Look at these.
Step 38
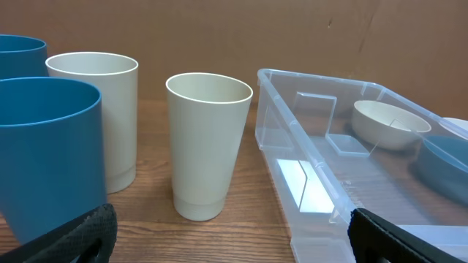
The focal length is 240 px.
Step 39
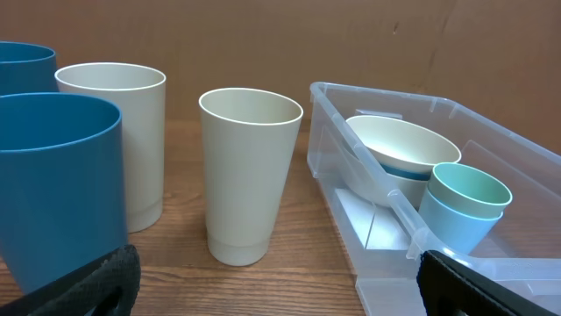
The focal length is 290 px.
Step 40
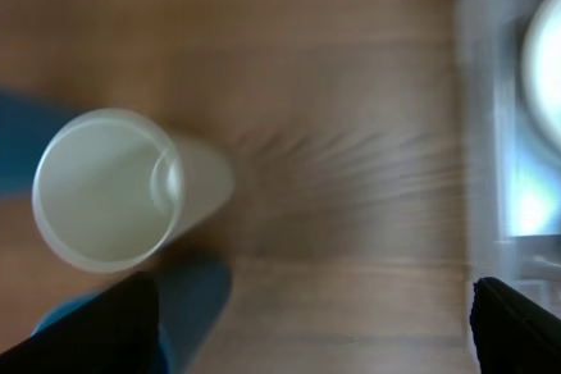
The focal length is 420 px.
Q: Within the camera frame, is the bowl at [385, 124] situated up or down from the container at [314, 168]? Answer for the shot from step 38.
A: up
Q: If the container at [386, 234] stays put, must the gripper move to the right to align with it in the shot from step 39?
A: yes
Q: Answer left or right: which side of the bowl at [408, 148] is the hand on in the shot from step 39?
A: left
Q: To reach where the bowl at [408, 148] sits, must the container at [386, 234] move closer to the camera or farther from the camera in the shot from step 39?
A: farther
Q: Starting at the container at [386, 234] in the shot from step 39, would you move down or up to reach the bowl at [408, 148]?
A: up
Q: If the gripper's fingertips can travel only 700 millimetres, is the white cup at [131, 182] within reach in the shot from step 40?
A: yes
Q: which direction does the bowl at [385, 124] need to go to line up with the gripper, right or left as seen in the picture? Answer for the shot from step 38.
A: left
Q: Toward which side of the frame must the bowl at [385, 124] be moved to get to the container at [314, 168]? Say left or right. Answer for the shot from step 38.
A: left
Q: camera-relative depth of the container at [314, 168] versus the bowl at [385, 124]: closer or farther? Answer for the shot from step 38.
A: closer
